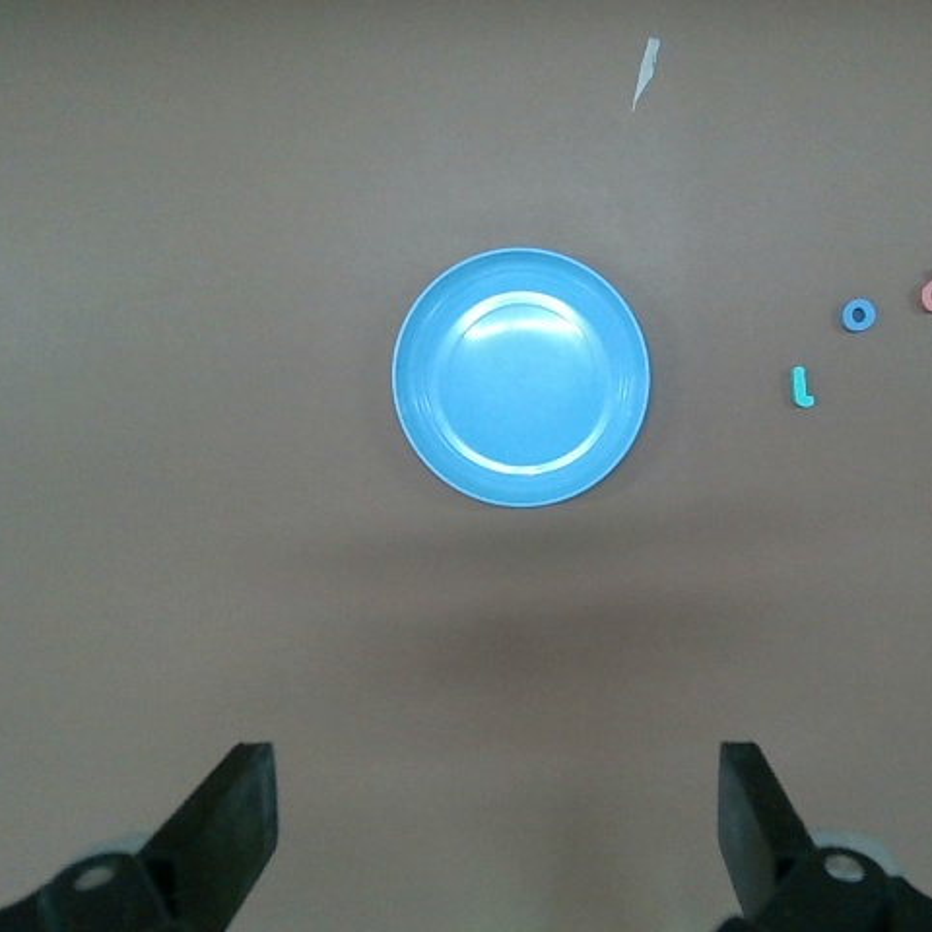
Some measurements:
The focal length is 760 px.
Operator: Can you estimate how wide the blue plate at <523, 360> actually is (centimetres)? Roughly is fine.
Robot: Approximately 20 cm.
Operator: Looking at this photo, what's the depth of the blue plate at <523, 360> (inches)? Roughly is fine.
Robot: Approximately 23 in.
